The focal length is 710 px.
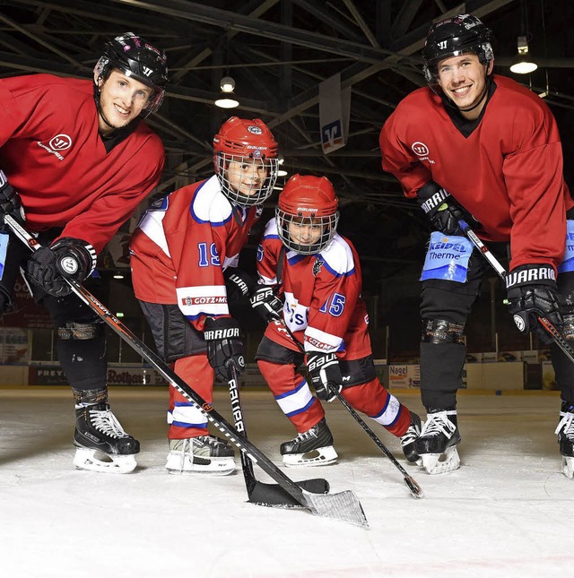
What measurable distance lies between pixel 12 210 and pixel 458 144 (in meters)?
1.24

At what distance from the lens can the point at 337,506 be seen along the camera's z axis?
1.36m

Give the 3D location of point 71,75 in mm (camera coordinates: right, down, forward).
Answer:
(-2013, -1992, 6645)

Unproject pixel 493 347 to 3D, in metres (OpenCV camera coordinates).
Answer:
(3.62, 1.02, 12.46)

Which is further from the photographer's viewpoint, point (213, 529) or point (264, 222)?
point (264, 222)

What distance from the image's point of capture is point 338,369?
2145 mm

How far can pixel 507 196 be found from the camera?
2.07 meters

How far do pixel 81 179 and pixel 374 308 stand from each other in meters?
13.6

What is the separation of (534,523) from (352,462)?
3.12 ft

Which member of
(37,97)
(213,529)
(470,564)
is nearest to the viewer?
(470,564)

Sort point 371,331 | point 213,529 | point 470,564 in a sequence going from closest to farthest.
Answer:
1. point 470,564
2. point 213,529
3. point 371,331

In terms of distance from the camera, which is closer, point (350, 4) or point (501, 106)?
point (501, 106)

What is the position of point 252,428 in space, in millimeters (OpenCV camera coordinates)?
(-166, 674, 3430)

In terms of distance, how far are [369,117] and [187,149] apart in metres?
2.27

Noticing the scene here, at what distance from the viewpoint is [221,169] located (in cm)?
212

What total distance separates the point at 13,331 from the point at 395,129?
477 inches

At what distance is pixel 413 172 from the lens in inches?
90.7

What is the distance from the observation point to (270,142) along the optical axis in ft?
7.20

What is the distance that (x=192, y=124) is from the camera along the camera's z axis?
8.90 m

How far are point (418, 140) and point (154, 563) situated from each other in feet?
4.87

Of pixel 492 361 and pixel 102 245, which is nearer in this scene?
pixel 102 245

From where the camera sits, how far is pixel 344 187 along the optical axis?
11125 mm

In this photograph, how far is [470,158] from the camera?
204 centimetres
